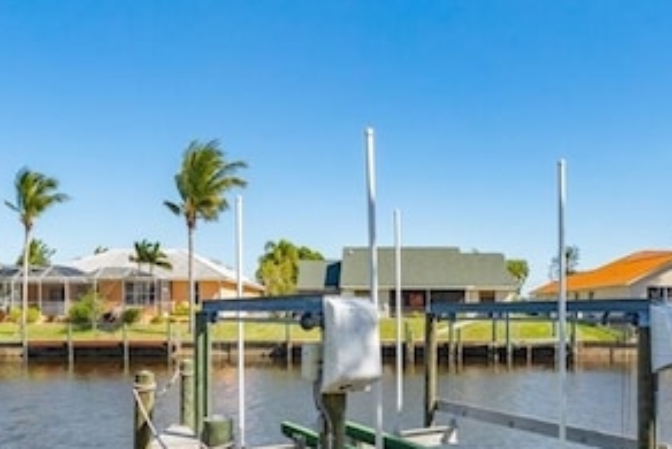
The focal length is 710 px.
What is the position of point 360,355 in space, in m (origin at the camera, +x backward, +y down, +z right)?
(-6.19, 1.17, 0.22)

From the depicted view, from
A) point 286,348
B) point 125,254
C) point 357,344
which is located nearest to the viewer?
point 357,344

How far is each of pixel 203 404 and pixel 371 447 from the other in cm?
298

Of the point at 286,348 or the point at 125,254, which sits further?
the point at 125,254

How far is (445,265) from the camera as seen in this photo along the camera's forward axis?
177ft

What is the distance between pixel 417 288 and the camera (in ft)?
170

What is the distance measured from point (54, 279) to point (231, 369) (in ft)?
64.6

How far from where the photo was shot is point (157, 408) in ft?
71.6

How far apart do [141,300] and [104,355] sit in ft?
49.9

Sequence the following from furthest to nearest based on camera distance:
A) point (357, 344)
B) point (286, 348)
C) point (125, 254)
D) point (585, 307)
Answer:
point (125, 254) > point (286, 348) > point (585, 307) > point (357, 344)

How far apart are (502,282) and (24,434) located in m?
39.4

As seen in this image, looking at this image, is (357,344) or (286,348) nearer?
(357,344)

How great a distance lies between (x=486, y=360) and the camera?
38.6m

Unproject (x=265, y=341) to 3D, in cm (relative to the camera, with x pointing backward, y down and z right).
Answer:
(-4002, 677, -395)

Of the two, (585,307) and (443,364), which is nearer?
(585,307)

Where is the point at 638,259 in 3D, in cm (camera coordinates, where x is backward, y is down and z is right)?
(-6862, 356, 2938)

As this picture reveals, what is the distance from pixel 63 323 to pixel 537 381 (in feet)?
102

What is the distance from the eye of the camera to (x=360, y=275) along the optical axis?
51.5m

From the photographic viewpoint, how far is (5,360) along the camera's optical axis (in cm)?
3780

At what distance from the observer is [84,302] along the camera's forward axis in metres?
46.7

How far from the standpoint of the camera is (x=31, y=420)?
20545 millimetres

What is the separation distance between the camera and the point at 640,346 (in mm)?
7107

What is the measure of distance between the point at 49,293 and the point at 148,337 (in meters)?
16.9
